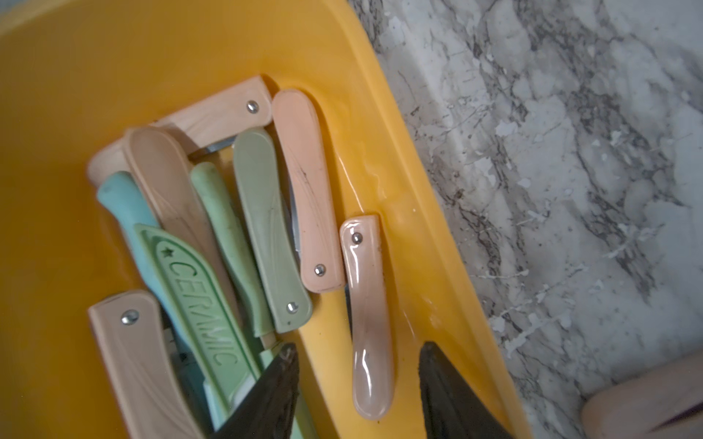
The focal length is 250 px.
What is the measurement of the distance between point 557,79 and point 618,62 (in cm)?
3.7

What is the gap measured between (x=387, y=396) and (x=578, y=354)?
0.115m

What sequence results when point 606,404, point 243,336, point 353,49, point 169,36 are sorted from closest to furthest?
point 353,49
point 169,36
point 243,336
point 606,404

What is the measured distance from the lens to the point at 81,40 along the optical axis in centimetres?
8.1

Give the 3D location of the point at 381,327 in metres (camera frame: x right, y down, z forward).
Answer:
(0.014, 0.051, 0.123)

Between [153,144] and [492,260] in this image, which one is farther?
[492,260]

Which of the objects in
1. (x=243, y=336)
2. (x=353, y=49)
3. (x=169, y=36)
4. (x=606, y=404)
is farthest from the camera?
(x=606, y=404)

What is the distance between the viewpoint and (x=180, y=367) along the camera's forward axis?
11.4cm

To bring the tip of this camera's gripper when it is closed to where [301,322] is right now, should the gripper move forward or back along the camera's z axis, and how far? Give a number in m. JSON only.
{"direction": "forward", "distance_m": 0.030}

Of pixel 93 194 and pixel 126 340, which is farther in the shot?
pixel 93 194

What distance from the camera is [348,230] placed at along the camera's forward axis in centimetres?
12.4

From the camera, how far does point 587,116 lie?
0.141 meters

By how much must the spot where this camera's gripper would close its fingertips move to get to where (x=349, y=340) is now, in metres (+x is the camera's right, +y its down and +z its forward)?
(-0.003, 0.012, 0.039)

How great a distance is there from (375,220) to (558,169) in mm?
110

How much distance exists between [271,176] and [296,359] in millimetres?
76

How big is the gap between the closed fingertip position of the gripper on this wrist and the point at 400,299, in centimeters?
4.6

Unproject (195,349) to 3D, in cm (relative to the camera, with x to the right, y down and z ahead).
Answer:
(-6.6, 5.2, 10.3)

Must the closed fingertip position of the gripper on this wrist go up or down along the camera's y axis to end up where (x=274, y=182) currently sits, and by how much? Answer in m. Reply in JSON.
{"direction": "up", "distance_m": 0.067}

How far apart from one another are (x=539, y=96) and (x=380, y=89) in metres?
0.123

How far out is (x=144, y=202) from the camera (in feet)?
0.350

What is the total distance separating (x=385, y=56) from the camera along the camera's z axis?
0.452ft

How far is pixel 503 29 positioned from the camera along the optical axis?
139 mm

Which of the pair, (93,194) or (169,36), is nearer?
(169,36)

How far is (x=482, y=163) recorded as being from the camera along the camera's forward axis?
0.458ft

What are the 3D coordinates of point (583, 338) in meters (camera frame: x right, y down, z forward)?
(0.133, 0.065, 0.142)

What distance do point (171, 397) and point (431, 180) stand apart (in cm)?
15.7

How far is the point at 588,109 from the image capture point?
0.141 m
